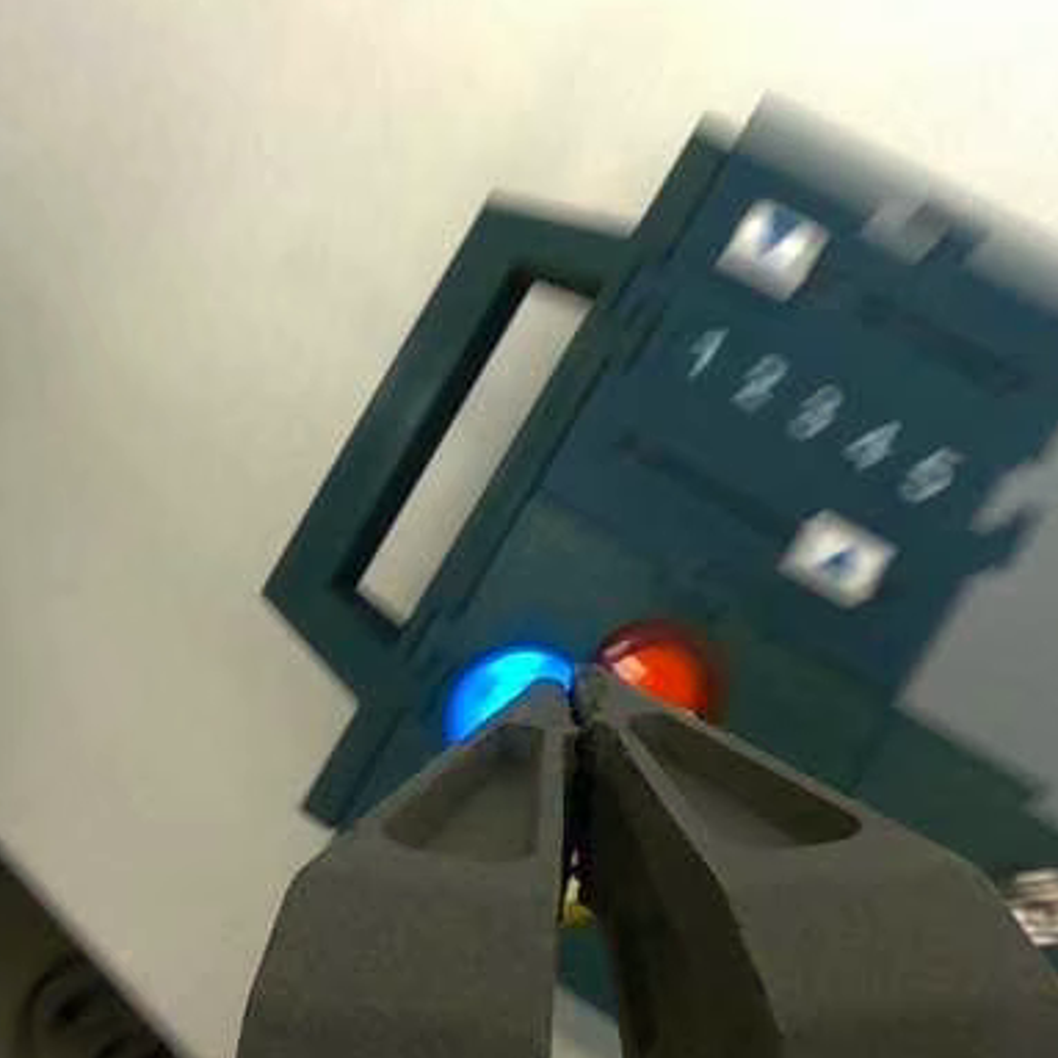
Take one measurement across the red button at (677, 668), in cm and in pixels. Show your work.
True size ≈ 2.7 cm
Endpoints: (611, 635), (715, 687)
Apparent size = √((715 − 611)² + (687 − 635)²) = 116 px
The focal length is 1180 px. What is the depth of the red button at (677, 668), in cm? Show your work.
Depth = focal length × true size / apparent size = 1180 × 2.7 / 116 = 27.5 cm
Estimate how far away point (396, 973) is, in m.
0.07
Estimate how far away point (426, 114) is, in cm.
38.5
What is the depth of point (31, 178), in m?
0.41
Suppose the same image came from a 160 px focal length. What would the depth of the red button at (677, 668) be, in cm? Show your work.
Depth = focal length × true size / apparent size = 160 × 2.7 / 116 = 3.7 cm
